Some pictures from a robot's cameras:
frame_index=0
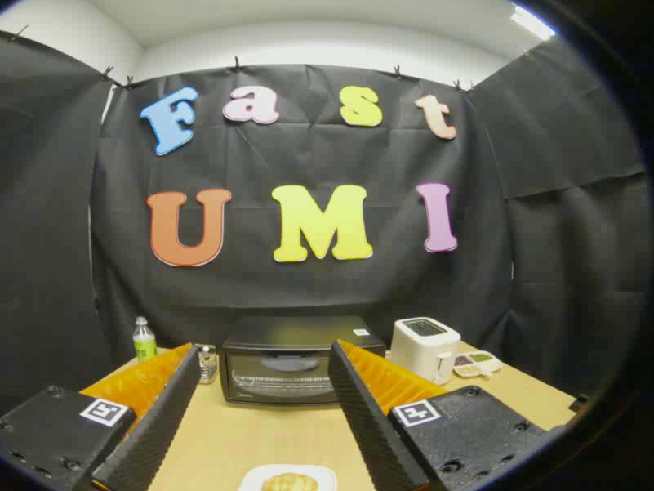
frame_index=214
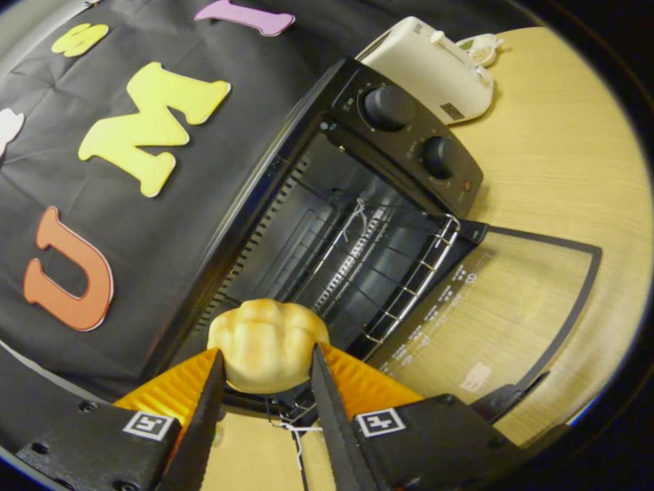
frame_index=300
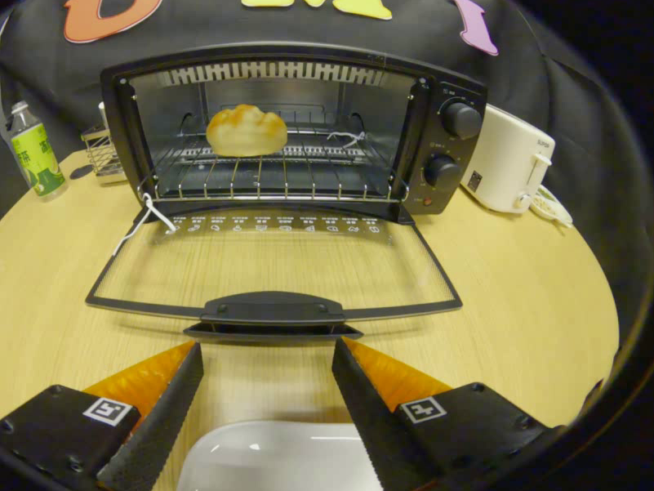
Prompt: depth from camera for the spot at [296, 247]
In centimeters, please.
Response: 24.3

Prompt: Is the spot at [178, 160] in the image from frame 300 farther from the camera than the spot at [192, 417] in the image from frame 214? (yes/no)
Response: yes

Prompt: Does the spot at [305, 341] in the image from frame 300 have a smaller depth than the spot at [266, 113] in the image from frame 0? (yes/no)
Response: yes

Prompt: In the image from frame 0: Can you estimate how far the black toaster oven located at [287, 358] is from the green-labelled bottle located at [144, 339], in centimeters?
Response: 38.2

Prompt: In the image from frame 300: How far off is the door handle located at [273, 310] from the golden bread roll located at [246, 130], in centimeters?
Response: 16.3

